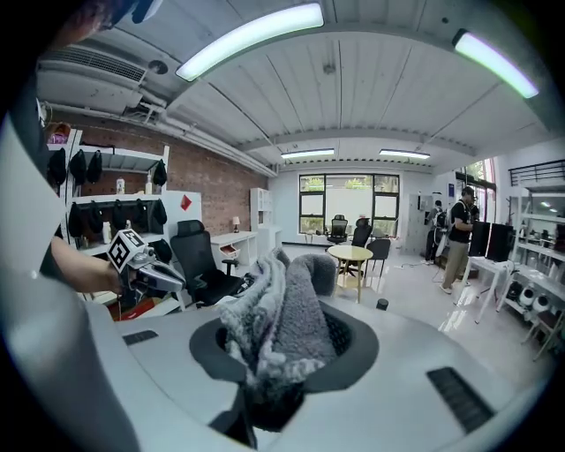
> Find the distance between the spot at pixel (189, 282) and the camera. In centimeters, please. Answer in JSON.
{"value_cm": 117.1}
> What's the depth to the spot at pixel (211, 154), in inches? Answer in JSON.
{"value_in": 97.2}
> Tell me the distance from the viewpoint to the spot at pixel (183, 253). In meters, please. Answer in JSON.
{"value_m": 1.272}
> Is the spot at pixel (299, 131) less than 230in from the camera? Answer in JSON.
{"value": true}
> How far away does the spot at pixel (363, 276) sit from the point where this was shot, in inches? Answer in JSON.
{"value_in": 93.3}
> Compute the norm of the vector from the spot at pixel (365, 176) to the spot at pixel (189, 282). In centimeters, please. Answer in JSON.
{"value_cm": 542.1}
